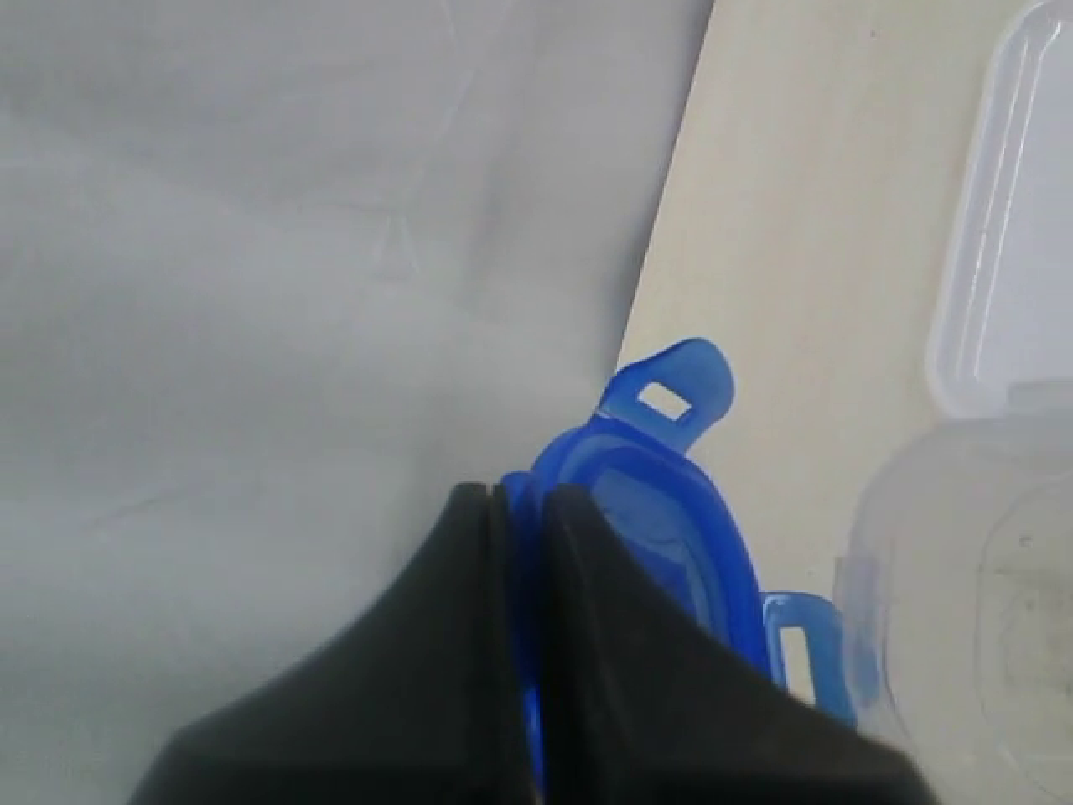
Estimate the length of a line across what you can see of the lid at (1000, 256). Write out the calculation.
Physical size ≈ 16.4 cm
Edge pixels: (1000, 46), (1000, 411)
Apparent size = 411 − 46 = 365 px
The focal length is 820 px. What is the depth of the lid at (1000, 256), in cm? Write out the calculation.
Depth = focal length × physical size ÷ apparent size = 820 × 16.4 ÷ 365 = 36.8 cm
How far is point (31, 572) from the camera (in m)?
0.445
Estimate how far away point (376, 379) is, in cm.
52.4
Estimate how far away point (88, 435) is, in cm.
45.3
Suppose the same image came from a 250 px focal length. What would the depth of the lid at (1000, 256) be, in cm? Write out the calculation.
Depth = focal length × physical size ÷ apparent size = 250 × 16.4 ÷ 365 = 11.2 cm
